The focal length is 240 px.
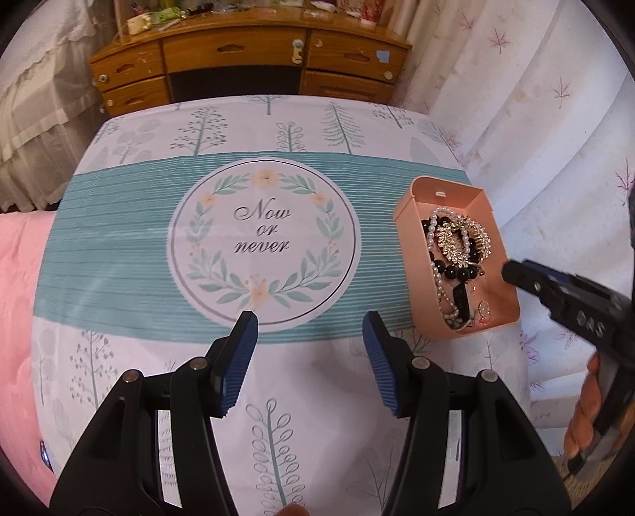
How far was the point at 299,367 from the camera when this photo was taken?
0.192m

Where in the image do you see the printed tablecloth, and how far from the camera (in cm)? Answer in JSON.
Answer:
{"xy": [119, 238], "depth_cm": 21.5}

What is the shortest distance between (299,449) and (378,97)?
1.003m

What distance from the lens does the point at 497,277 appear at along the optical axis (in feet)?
0.768

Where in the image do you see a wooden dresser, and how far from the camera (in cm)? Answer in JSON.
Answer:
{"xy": [238, 52], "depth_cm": 57.5}

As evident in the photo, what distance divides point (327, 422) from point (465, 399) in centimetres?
15.3

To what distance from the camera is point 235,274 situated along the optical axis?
22.1 cm

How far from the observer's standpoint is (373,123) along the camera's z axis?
0.361 meters

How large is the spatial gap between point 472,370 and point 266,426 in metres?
0.221

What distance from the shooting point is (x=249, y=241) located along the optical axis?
237mm

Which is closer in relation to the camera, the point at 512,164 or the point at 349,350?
the point at 349,350

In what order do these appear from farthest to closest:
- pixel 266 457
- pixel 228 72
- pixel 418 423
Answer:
pixel 228 72
pixel 266 457
pixel 418 423

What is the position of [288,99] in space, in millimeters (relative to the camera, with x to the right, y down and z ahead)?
(-40, -260, 363)

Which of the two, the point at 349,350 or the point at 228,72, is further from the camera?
the point at 228,72

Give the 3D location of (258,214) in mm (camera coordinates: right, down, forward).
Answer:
(-56, -37, 252)

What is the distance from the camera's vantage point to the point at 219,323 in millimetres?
199

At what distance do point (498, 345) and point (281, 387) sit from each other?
0.260 m

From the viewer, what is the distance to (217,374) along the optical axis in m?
0.071

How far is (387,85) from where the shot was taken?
0.719 meters
